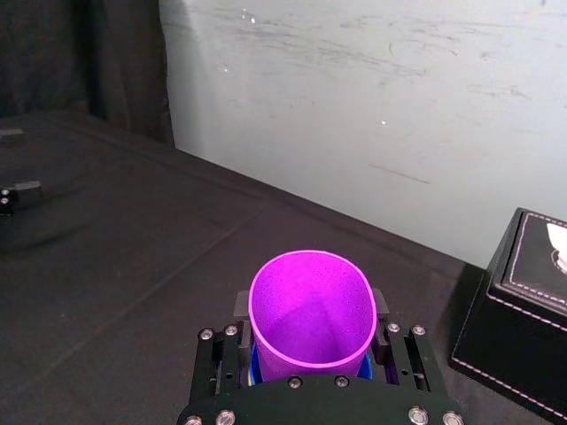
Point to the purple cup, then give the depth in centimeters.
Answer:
(310, 310), 19.4 centimeters

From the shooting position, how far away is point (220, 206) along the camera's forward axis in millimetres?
464

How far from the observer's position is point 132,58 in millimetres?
739

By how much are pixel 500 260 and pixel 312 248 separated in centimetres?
19.5

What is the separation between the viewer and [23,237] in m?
0.393

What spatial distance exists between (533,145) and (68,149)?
74.5cm

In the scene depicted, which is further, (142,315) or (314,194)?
(314,194)

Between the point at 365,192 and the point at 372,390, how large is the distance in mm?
639

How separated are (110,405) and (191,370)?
2.32 inches

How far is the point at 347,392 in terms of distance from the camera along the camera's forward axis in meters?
0.117

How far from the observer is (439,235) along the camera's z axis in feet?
2.209

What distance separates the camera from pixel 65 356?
27.6 cm

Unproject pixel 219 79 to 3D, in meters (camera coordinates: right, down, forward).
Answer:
(-0.163, -0.334, 0.836)

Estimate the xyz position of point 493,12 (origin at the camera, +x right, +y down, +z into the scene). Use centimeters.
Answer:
(28.8, -28.6, 48.2)

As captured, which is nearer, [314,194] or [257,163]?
[314,194]

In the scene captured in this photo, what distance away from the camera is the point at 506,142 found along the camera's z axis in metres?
0.539

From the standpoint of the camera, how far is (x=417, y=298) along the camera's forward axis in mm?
345
